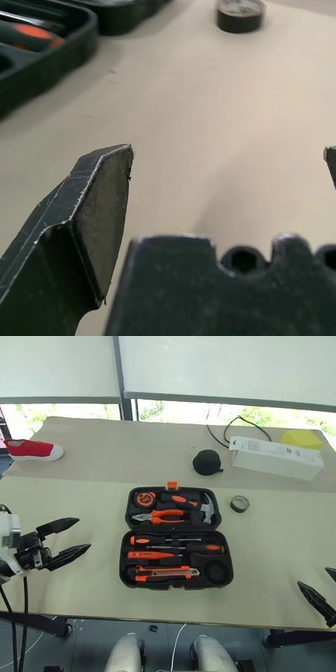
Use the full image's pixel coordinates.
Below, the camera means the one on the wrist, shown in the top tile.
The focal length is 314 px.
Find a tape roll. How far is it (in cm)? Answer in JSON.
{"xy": [242, 12], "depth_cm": 29.8}
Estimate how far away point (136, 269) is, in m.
0.048
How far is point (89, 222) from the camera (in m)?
0.063
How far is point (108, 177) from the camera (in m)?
0.077
